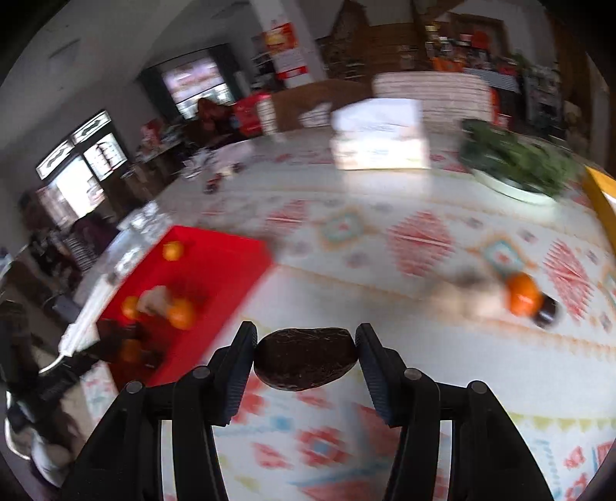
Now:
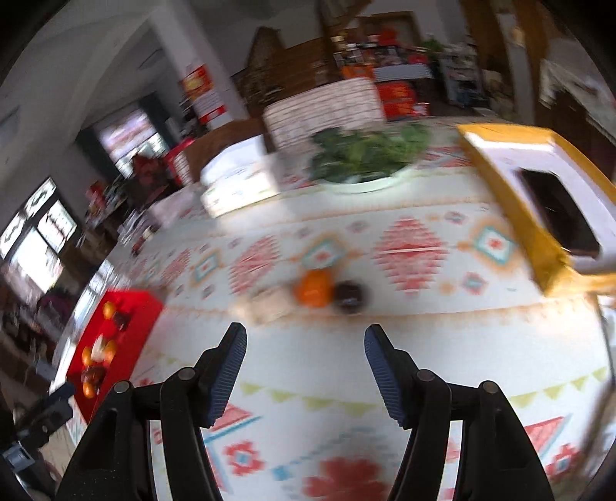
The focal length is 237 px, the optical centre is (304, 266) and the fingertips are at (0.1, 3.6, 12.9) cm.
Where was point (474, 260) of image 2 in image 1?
[605, 301]
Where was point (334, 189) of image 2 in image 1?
[491, 185]
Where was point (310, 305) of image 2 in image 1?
[514, 311]
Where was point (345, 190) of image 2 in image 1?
[502, 190]
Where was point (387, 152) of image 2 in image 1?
[547, 171]
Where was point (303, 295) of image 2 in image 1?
[513, 299]
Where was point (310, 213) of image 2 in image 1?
[471, 202]
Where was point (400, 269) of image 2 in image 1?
[567, 293]
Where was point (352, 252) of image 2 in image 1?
[529, 261]
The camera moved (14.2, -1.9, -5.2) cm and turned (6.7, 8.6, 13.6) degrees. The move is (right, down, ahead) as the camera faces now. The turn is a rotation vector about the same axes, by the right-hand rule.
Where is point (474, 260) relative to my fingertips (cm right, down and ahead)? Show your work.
In image 1: (605, 301)
Lens distortion: too large to triangulate
Depth: about 17.3 cm
Right of the camera: about 15.3 cm
Down from the camera: about -0.5 cm
From the fingertips = (right, down, depth) - fingertips = (15.3, -0.5, 17.3) - (0.1, 3.6, 12.9) = (15.2, -4.1, 4.4) cm
Between the fingers? no
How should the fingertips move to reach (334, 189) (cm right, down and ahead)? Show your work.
In image 1: (491, 185)
Lens distortion: too large to triangulate
Depth: about 32.1 cm
Right of the camera: about 4.3 cm
Down from the camera: about -10.8 cm
From the fingertips = (right, down, depth) - fingertips = (4.3, -10.8, 32.1) - (0.1, 3.6, 12.9) = (4.2, -14.4, 19.2) cm
Between the fingers? no
